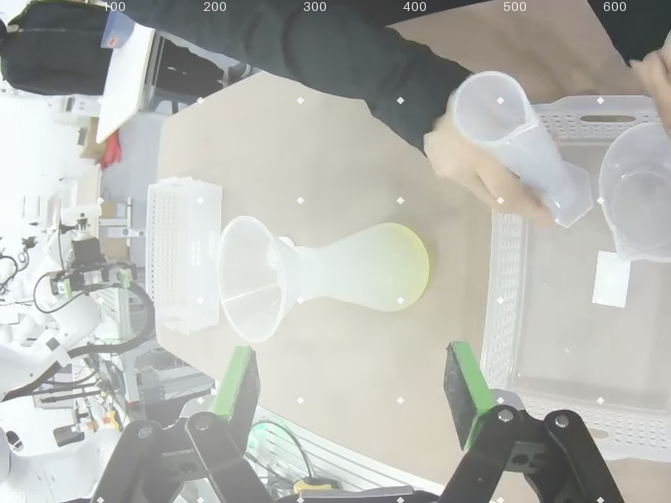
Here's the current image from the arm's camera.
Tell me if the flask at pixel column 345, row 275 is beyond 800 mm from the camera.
No
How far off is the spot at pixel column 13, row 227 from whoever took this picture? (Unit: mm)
2845 mm
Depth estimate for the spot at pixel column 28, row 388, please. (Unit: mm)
540 mm
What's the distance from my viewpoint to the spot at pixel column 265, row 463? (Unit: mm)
839 mm
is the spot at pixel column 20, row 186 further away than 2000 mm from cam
Yes
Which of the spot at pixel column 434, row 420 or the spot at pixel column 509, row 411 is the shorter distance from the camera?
The spot at pixel column 509, row 411
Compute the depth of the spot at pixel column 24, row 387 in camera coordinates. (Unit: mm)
529 mm
